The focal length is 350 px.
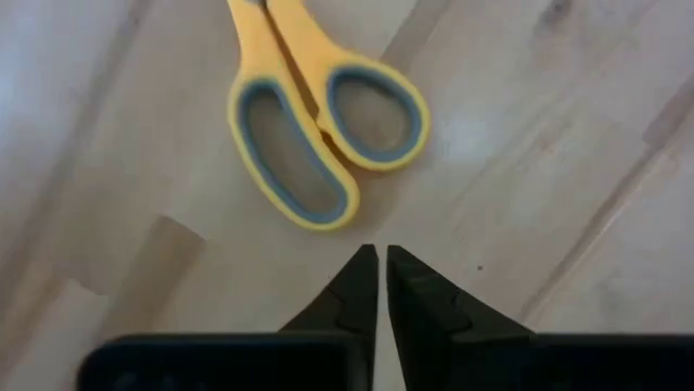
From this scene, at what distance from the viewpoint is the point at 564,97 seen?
140 millimetres

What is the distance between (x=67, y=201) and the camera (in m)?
0.150

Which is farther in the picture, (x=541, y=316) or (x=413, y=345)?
(x=541, y=316)

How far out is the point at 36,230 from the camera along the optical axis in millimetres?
153

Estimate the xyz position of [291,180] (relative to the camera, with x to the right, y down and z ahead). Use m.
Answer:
(-0.025, -0.007, 0.147)

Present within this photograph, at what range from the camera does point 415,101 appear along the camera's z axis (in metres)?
0.139

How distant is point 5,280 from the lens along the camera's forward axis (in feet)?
0.516

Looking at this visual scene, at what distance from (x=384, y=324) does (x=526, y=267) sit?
0.223 feet

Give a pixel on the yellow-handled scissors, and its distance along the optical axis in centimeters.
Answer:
(316,121), 13.7 centimeters

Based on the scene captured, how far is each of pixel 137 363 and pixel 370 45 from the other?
131 mm

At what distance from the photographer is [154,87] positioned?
0.141m

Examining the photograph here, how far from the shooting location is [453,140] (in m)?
0.144

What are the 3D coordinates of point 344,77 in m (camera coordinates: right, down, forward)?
(-0.002, -0.047, 0.137)

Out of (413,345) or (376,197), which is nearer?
(413,345)

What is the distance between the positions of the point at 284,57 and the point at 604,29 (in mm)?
125

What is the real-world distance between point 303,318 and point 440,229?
10.0 centimetres

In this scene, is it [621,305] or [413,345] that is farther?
[621,305]

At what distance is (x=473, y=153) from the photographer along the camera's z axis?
0.145 meters
